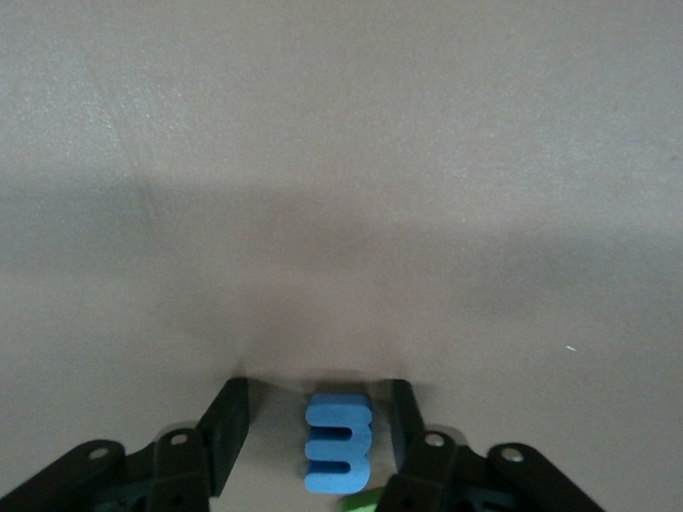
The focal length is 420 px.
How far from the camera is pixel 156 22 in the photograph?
127 mm

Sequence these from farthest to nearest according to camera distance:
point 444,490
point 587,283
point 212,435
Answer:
1. point 587,283
2. point 212,435
3. point 444,490

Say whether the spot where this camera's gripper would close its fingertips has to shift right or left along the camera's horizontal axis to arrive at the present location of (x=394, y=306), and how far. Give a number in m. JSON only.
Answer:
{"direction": "right", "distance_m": 0.028}

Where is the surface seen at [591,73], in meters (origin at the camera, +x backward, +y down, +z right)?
(-0.131, -0.060, 0.079)

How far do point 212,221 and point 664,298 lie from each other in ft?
0.522

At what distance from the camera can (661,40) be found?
13.0 cm

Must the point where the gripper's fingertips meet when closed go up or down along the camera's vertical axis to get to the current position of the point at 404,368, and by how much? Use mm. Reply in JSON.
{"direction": "up", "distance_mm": 23}

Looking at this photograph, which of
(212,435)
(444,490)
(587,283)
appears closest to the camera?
(444,490)

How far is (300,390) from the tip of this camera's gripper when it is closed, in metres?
0.022

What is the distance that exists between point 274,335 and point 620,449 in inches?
5.37

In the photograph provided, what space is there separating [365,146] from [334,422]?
9.4 centimetres

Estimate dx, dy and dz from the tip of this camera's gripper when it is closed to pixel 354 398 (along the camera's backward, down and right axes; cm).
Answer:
(1.7, -1.3, 1.4)

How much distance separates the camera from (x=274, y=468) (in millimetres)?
155

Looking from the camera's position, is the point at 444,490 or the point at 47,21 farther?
the point at 47,21

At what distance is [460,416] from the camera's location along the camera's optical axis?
0.152 m

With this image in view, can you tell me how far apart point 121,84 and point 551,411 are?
0.611 feet

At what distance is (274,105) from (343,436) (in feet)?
0.378

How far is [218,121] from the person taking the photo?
13.3 centimetres

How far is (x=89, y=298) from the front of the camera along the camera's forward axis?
143mm

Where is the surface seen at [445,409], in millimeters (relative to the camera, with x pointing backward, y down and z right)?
(-151, 55, 37)

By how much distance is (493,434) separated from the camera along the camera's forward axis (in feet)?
0.503

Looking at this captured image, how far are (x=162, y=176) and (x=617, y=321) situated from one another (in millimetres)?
165

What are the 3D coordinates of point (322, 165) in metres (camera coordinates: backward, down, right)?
(-0.136, -0.031, -0.007)

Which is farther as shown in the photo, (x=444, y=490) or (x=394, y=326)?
(x=394, y=326)

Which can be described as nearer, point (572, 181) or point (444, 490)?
point (444, 490)

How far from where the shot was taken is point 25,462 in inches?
6.07

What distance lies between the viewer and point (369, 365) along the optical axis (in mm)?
148
